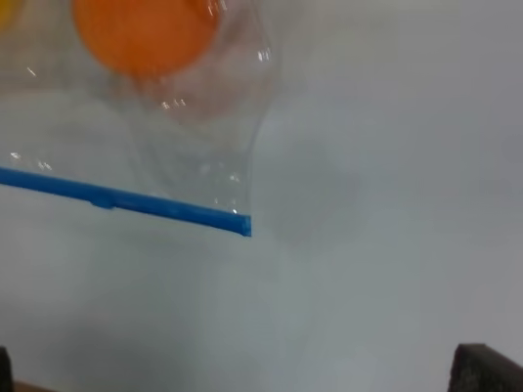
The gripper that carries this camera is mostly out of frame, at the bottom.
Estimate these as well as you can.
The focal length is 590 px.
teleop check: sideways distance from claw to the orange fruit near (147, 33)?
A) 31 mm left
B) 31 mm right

A

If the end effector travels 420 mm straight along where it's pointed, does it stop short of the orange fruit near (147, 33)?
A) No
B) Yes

A

